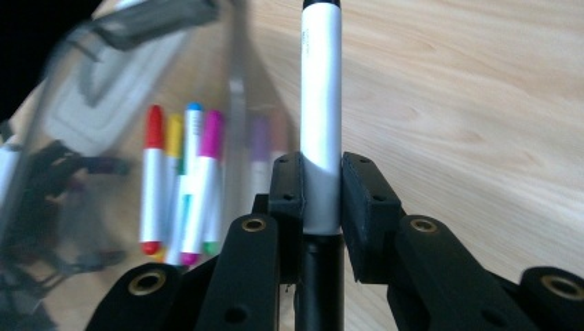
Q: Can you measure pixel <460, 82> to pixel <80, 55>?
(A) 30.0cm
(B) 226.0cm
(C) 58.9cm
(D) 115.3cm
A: (A)
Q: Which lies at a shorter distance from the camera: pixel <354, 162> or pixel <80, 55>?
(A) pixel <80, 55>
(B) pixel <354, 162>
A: (B)
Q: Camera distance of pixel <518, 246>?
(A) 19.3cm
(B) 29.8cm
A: (A)
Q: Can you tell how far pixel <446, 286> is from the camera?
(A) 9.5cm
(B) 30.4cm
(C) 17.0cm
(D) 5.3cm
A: (D)
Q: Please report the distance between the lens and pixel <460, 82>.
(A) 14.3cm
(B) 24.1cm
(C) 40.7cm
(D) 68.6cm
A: (B)
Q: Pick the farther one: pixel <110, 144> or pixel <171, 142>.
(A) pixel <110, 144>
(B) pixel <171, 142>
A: (A)
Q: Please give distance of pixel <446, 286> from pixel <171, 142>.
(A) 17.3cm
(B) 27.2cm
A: (B)
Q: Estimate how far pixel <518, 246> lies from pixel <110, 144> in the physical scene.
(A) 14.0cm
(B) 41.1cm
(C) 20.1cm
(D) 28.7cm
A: (B)
